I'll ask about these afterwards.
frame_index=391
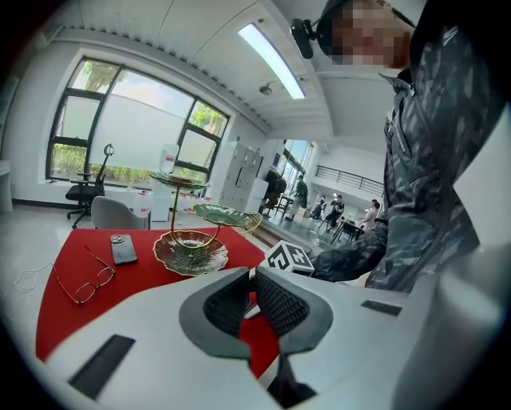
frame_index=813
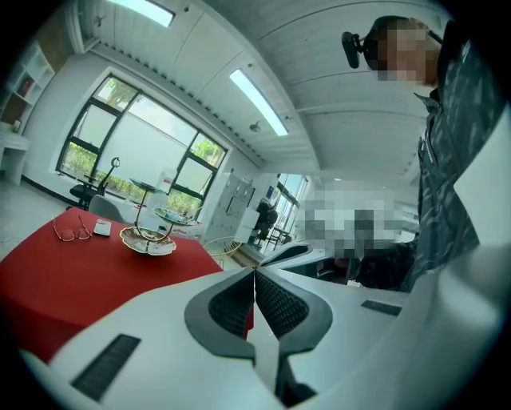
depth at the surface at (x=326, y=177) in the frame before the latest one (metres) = 5.84
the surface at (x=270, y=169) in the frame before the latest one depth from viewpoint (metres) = 4.06
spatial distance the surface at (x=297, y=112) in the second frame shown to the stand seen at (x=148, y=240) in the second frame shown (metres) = 2.14
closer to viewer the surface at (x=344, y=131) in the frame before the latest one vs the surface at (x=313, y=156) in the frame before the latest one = surface at (x=344, y=131) in the frame before the latest one
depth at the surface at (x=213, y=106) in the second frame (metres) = 2.11
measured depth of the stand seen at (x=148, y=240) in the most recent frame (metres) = 0.43
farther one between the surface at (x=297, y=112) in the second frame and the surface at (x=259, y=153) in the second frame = surface at (x=259, y=153) in the second frame
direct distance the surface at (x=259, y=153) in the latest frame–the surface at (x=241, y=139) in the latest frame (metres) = 0.71
